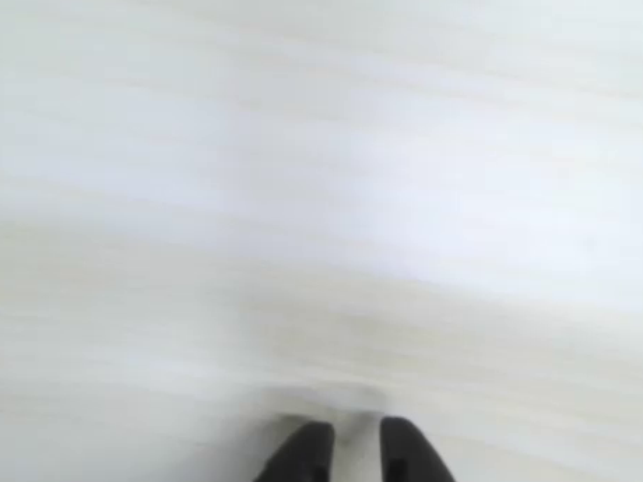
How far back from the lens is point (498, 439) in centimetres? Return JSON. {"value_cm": 12.4}
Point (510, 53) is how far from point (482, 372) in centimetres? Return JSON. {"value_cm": 8.1}
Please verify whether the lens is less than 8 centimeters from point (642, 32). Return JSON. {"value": false}
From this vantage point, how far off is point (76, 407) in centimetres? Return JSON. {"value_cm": 11.5}
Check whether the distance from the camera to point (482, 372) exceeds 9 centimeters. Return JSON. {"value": true}
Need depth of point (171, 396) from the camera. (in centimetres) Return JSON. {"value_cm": 11.7}
